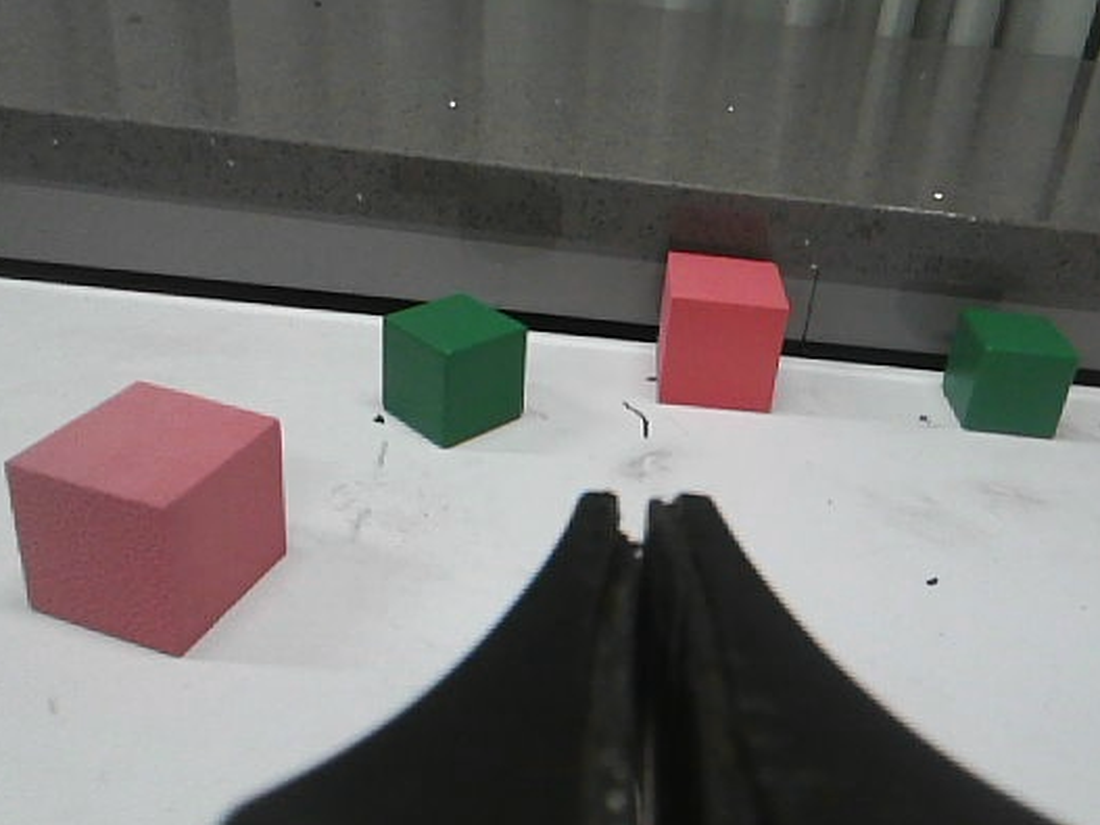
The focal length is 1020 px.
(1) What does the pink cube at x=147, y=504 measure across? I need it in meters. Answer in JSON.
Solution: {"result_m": 0.094}
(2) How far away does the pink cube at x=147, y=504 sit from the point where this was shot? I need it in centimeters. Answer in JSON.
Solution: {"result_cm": 31.3}
